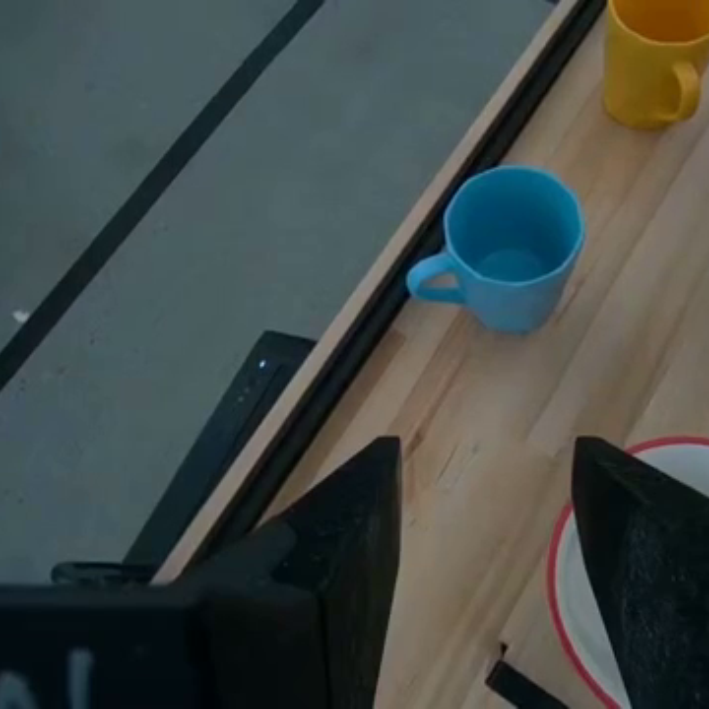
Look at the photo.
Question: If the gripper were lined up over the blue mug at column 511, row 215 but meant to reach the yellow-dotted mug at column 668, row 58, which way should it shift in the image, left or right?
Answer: right

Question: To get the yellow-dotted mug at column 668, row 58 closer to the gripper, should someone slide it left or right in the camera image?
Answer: left

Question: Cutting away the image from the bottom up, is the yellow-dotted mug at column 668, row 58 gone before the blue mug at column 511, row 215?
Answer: no

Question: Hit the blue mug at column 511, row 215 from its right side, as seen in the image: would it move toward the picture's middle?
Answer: yes

